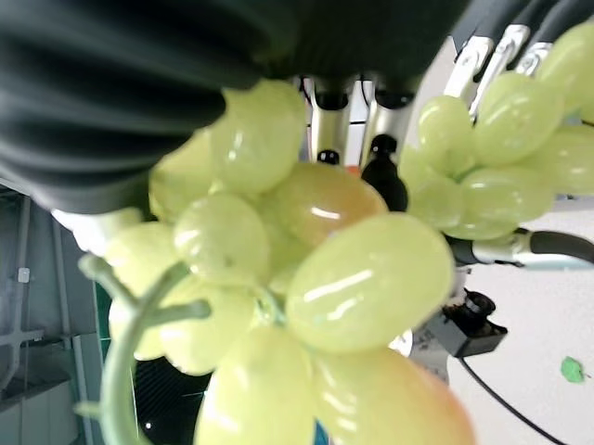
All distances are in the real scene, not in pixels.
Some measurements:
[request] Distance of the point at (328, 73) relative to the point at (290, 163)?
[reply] 24 mm
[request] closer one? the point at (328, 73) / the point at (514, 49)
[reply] the point at (328, 73)
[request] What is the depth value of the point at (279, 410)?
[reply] 64 mm
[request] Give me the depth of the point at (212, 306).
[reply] 80 mm
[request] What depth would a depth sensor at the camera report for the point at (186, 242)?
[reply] 68 mm
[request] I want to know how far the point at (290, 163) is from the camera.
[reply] 81 mm
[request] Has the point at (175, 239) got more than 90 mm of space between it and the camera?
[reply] no
